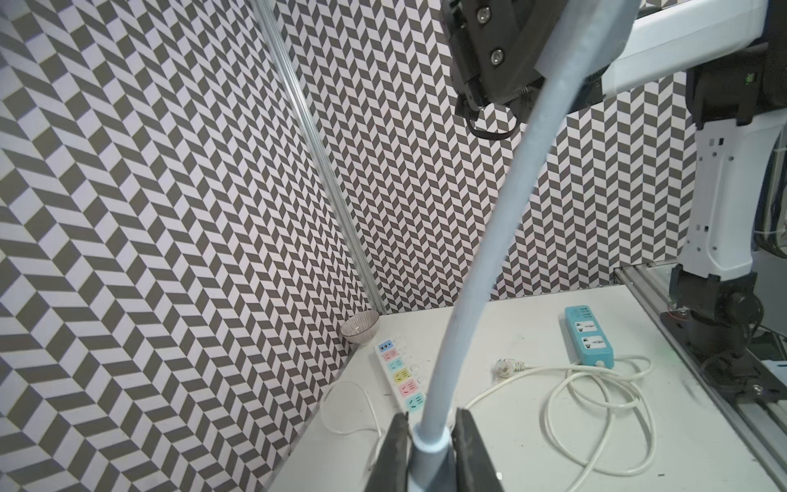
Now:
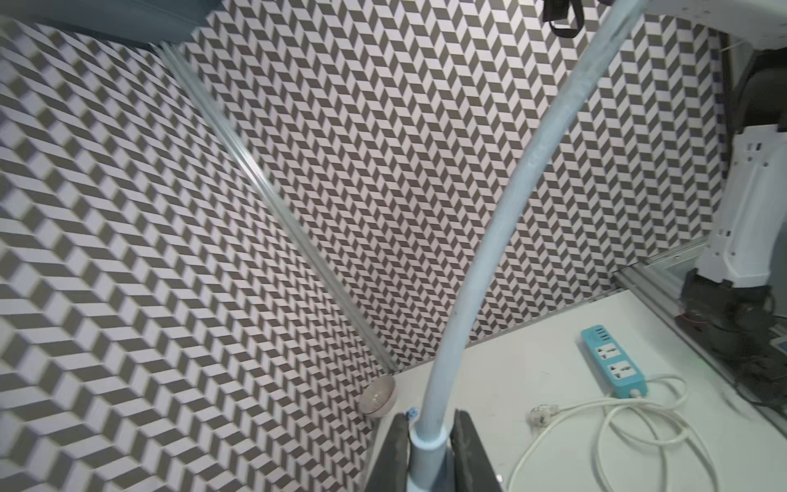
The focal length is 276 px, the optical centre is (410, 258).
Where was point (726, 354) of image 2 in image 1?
[697, 347]
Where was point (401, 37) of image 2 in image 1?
out of view
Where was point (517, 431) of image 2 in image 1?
[481, 378]
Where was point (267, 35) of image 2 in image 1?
out of view
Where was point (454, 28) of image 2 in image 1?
out of view
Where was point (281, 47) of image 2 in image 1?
out of view
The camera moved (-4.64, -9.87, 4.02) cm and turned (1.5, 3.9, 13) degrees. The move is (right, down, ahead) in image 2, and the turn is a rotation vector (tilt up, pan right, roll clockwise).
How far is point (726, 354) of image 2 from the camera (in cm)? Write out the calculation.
In image 1: (697, 347)
Lens distortion: small
Without the rotation = (697, 347) rotated by (-1.5, -3.9, -13) degrees = (674, 288)
Shift in y = 288 - 354 = -66 px
Pixels from centre = 288 - 258 = 30 px
Depth = (focal length * move down - pixels from centre * move ahead) / shift = (276 * (-9.87) - 30 * 4.02) / (-66) = (-2724.12 - 120.6) / (-66) = -2844.72 / (-66) = 43.1 cm
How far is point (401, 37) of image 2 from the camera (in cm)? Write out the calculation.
In image 1: out of view, so can't triangulate
Depth ≈ 56.1 cm
